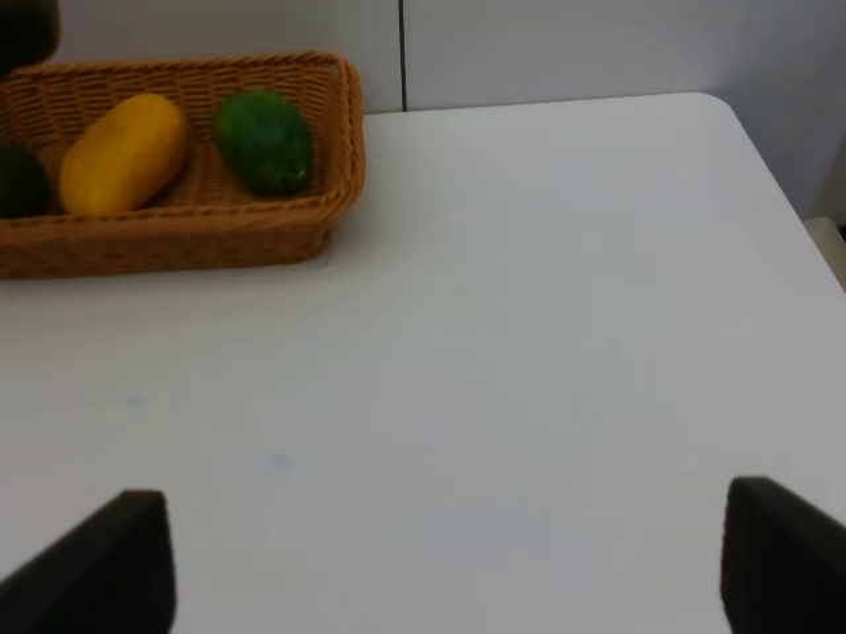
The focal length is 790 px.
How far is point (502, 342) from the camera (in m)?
0.494
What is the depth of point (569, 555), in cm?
39.4
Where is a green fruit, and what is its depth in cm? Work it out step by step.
Pixel: (262, 132)
Opposite edges: (263, 90), (263, 193)
Span in the image = 193 − 90 = 103 px
Real span ≈ 7.3 cm
Distance = focal length × real span ÷ span in the image = 790 × 7.3 ÷ 103 = 56.0 cm
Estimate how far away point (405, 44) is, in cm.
64.4
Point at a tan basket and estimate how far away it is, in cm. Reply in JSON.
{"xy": [204, 223], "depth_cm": 48.9}
